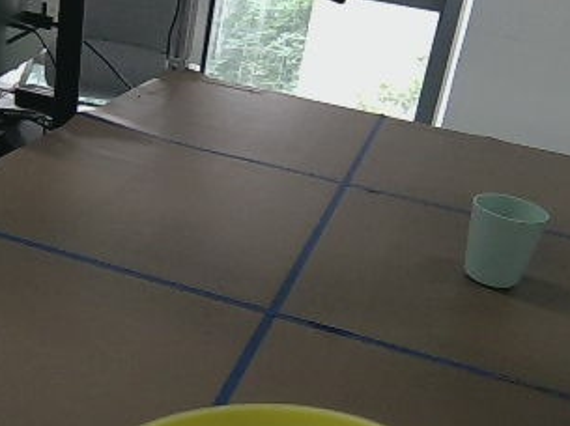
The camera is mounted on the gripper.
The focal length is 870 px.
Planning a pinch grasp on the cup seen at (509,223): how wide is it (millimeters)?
68 mm or so.
